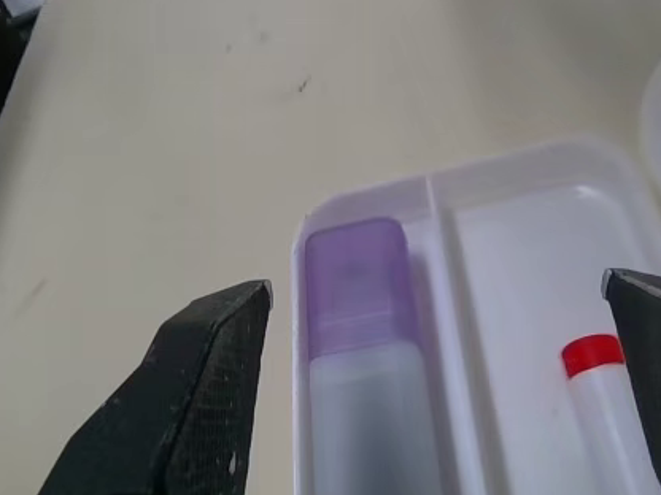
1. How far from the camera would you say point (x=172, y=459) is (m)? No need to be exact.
0.06 meters
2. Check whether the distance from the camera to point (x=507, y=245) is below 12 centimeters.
no
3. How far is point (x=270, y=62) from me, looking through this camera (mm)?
231 millimeters
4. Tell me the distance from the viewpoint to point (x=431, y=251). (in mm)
163 millimeters
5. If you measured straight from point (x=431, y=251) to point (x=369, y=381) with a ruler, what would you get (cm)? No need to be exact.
4 centimeters
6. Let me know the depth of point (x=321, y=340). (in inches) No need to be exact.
6 inches
